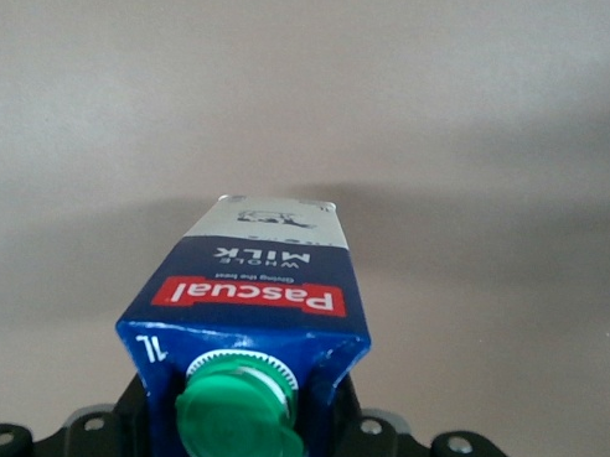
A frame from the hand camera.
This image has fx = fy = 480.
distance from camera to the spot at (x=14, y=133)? The spot at (x=14, y=133) sits about 41.3 cm away.
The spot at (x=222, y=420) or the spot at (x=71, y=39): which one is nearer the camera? That's the spot at (x=222, y=420).
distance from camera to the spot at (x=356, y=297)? The camera is 14.9 cm from the spot at (x=356, y=297).
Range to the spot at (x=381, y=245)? Its depth is about 45.0 cm.
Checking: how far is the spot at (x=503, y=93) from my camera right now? About 42.6 cm from the camera.
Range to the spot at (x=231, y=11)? It's 40.1 cm away.
